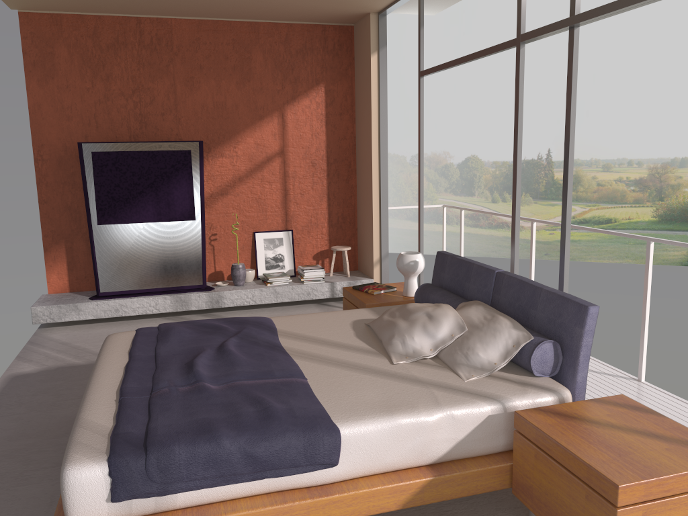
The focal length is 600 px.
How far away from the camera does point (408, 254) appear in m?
4.58

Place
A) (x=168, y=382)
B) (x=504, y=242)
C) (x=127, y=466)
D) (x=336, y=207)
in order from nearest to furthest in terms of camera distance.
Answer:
(x=127, y=466) → (x=168, y=382) → (x=336, y=207) → (x=504, y=242)

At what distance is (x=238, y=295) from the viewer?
251 inches

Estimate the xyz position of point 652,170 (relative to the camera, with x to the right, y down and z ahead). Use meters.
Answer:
(10.61, -3.01, 20.47)

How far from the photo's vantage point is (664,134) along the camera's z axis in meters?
20.2

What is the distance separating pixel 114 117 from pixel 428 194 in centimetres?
1836

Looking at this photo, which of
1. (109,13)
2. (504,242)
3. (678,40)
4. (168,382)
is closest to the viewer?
(168,382)

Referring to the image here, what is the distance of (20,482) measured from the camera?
3143 mm

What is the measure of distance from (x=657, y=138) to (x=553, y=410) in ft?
68.1

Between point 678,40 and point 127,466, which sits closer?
point 127,466

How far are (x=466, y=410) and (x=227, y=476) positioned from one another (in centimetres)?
105

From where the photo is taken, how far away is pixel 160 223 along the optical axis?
6.18m

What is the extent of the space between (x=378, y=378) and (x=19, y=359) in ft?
12.0

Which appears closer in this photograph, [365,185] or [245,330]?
[245,330]

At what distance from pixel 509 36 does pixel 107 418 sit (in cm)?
2204

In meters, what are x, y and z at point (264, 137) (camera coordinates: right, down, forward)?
(-0.91, -1.37, 6.78)

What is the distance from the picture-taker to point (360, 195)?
23.2ft

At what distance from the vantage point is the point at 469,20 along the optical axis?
22.0m

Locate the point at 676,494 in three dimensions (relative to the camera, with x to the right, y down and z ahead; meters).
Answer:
(1.16, 0.82, 2.07)

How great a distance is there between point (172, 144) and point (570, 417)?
16.1ft

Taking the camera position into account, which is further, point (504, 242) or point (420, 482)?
point (504, 242)

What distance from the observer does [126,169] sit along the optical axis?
604 cm

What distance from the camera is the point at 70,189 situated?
20.6ft
